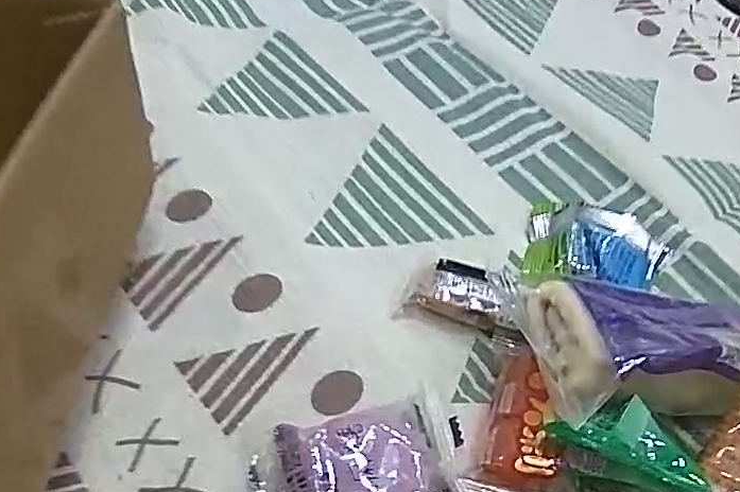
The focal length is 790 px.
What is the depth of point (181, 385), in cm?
24.3
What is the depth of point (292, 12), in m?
0.39
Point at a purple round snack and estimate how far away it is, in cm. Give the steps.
Position in the image: (362, 471)
Opposite edges: (286, 490), (436, 462)
Span in pixels = √((436 − 286)² + (490 − 462)²) = 153 px
Real span ≈ 4.4 cm
Distance = focal length × real span / span in pixels = 790 × 4.4 / 153 = 22.7 cm
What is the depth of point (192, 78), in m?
0.33
